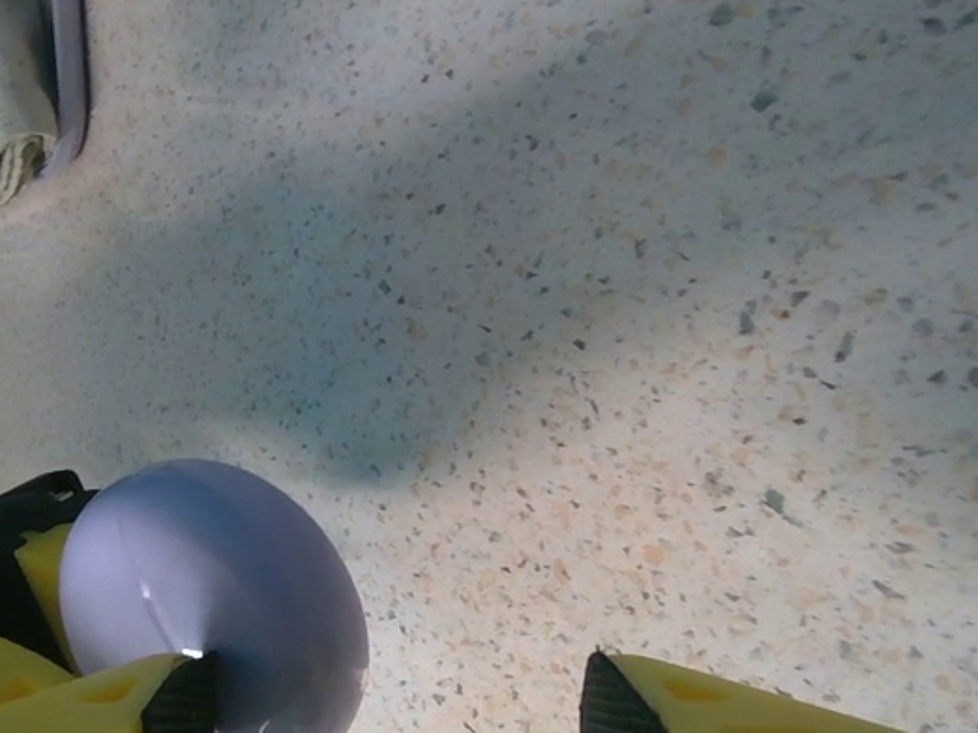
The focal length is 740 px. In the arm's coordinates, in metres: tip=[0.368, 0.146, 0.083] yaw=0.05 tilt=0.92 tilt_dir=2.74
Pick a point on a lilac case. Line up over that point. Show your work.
Lilac case: pixel (223, 617)
Spot straight below the gripper: (690, 568)
Error right in the image ≈ -0.015 m
Error up in the image ≈ 0.010 m (measured in the arm's xy plane; from this camera angle, the point appears below the landing spot)
Image right, in the arm's axes = (cos(yaw), sin(yaw)) = (cos(0.05), sin(0.05)) = (0.999, 0.050)
Image up, in the arm's axes = (-sin(yaw), cos(yaw)) = (-0.050, 0.999)
Move = error right · image right + error up · image up = -0.015 · (0.999, 0.050) + 0.010 · (-0.050, 0.999) = (-0.015, 0.009) m
New position = tip + move = (0.368, 0.146) + (-0.015, 0.009) = (0.353, 0.155) m
Distance to move = √((-0.015)² + 0.009²) = 0.017 m
Lined up before the move (within 0.02 m)? 0.017 < 0.02, so yes
